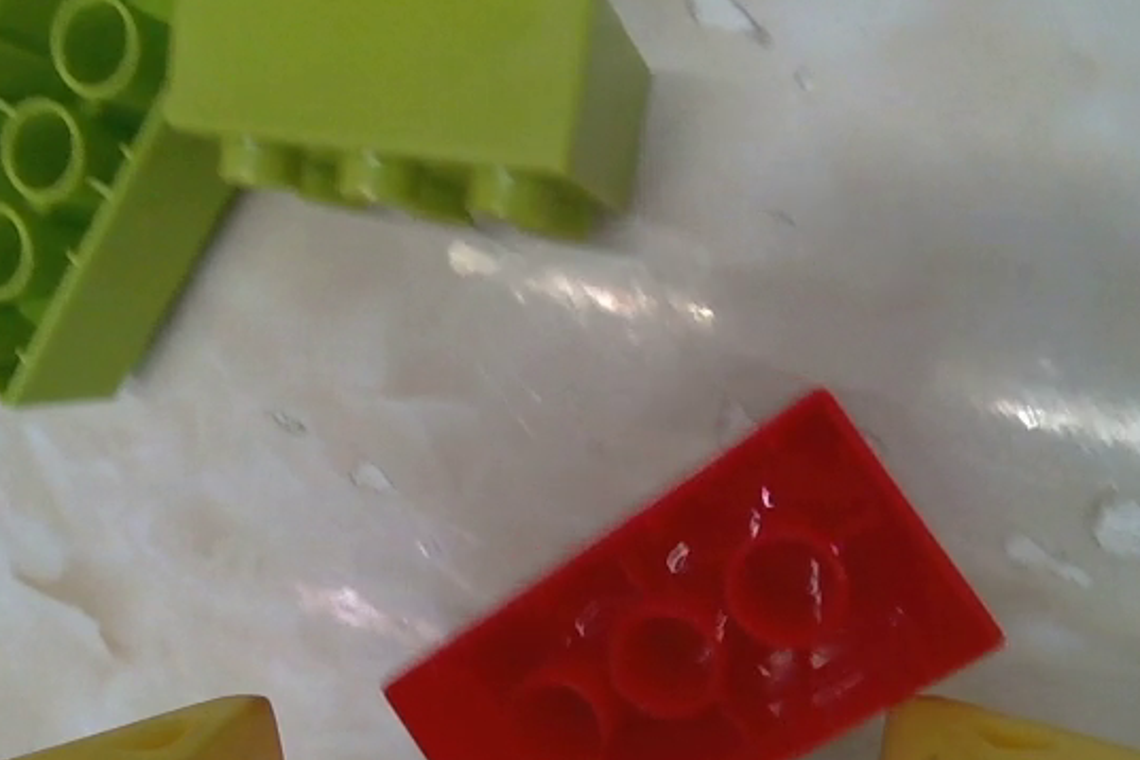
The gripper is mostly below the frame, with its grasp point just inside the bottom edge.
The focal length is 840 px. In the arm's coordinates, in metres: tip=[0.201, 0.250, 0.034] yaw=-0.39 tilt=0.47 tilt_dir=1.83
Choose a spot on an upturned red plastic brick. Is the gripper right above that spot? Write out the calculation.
Upturned red plastic brick: at (703, 637)
Going straight down, the gripper lands at: (589, 726)
Error right in the image ≈ 0.013 m
Error up in the image ≈ 0.012 m
Image right, in the arm's axes = (cos(yaw), sin(yaw)) = (cos(-0.39), sin(-0.39)) = (0.925, -0.380)
Image up, in the arm's axes = (-sin(yaw), cos(yaw)) = (0.380, 0.925)
Move = error right × image right + error up × image up = 0.013 × (0.925, -0.380) + 0.012 × (0.380, 0.925) = (0.017, 0.006) m
Goal = tip + move = (0.201, 0.250) + (0.017, 0.006) = (0.218, 0.256) m
Distance to move = √(0.017² + 0.006²) = 0.018 m
Lined up (within 0.02 m)? 0.018 < 0.02, so yes
